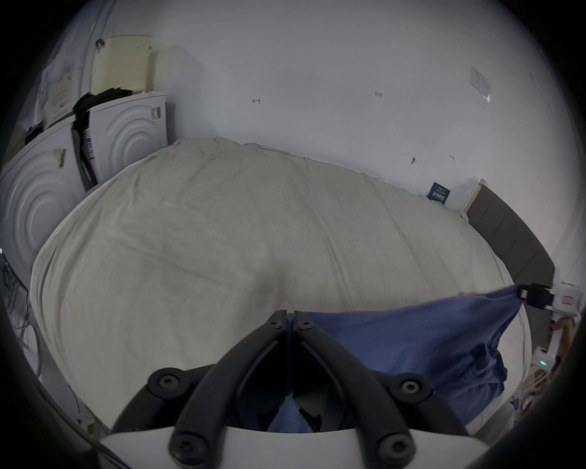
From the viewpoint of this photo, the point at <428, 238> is 19.3 inches away.
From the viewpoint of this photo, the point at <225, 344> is 7.6 inches away.
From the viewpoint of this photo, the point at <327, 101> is 29.1 inches away.
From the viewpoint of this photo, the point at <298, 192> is 20.4 inches away.
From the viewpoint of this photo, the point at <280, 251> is 13.1 inches away.
